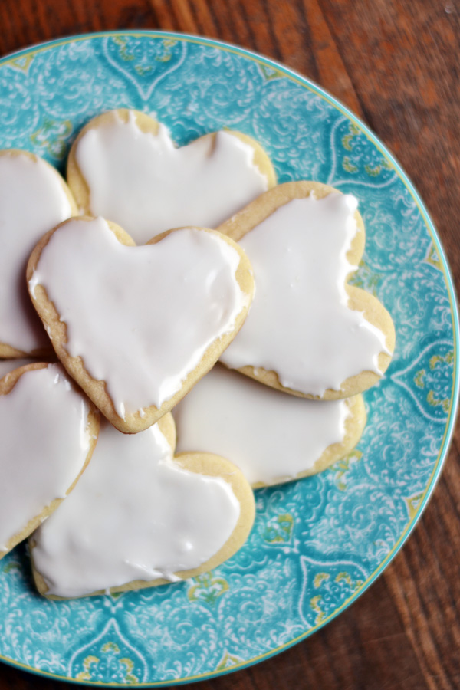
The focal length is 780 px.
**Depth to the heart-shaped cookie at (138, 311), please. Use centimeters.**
25.9 centimetres

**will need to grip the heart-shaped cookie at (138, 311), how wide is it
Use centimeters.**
7.0 centimetres

